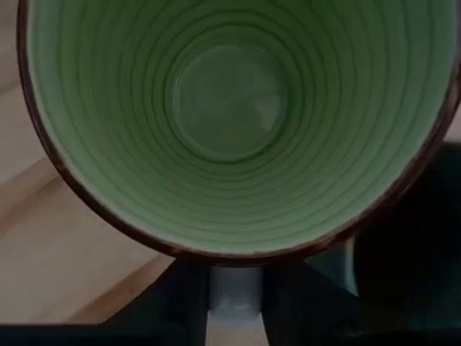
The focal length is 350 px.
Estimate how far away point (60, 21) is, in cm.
8.0
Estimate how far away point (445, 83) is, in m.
0.069
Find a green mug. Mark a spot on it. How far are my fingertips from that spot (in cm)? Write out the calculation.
Where the fingertips would meet: at (237, 260), depth ≈ 11.0 cm
Green mug: at (241, 118), depth ≈ 13.4 cm
Ahead = object depth - fingertip depth = 13.4 - 11.0 = 2.4 cm
Right of the fingertips ≈ 0.4 cm
Down from the fingertips ≈ -5.0 cm
Straight-line distance = √(ahead² + right² + down²) = √(2.4² + 0.4² + (-5.0)²) = 5.6 cm
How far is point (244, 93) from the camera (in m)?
0.133
